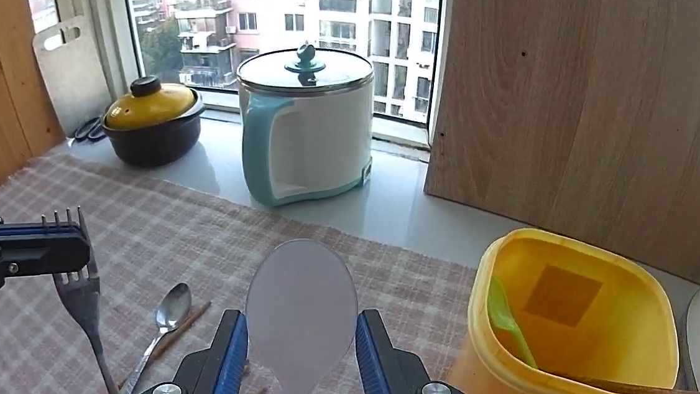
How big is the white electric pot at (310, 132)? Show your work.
Real size ≈ 18.8 cm
Opposite edges: (302, 44), (313, 200)
Apparent size = √((313 - 302)² + (200 - 44)²) = 156 px
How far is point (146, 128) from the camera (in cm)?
49.9
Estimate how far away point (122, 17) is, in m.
0.665
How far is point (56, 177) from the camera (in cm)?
55.3
